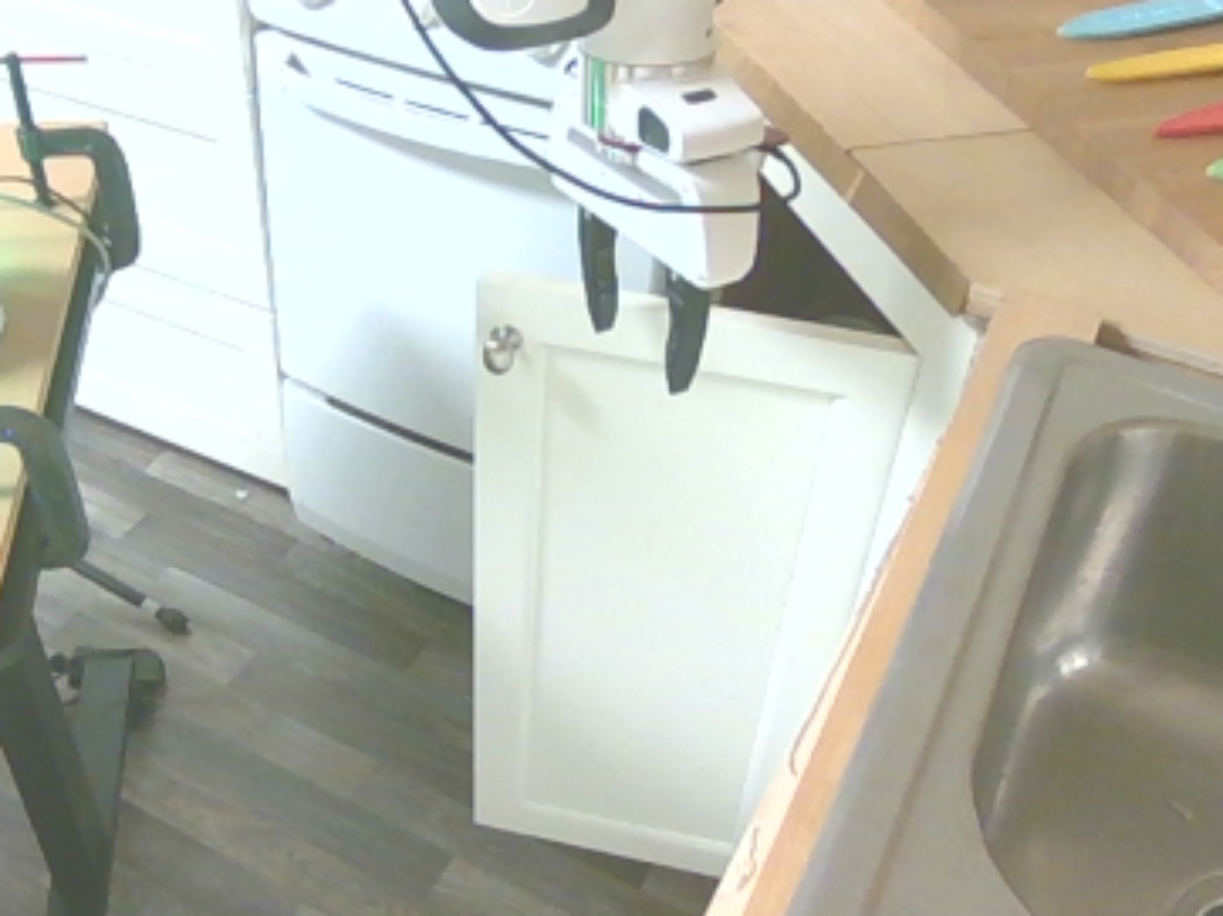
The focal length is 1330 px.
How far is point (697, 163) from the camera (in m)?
0.781
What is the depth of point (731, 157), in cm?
79.0
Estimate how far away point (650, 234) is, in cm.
84.7
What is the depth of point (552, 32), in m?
0.762
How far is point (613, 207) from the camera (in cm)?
88.2
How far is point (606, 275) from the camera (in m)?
0.942
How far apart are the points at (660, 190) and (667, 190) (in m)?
0.008
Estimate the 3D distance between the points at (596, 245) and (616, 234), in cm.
1.6
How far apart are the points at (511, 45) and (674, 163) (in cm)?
11.7
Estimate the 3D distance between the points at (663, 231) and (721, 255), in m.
0.051
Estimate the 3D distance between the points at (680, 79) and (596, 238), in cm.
16.5
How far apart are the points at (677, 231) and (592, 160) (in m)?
0.105
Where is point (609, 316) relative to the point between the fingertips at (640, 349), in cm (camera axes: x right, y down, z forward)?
-2.0, -2.5, 2.5
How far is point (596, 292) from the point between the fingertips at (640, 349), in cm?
5.3
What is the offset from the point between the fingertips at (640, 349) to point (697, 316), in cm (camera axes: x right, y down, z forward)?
3.2, -2.1, -6.7
